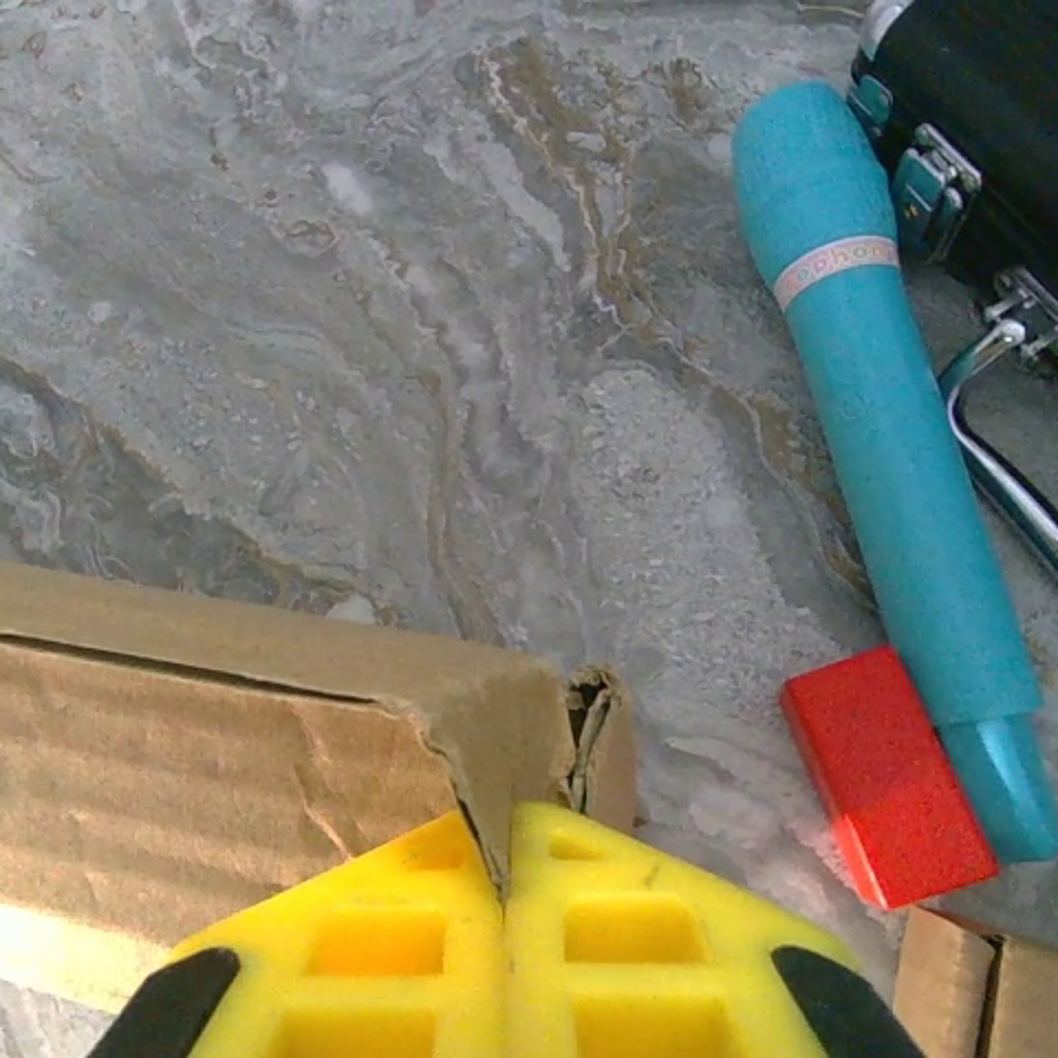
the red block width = 0.032 m
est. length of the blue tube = 0.232 m
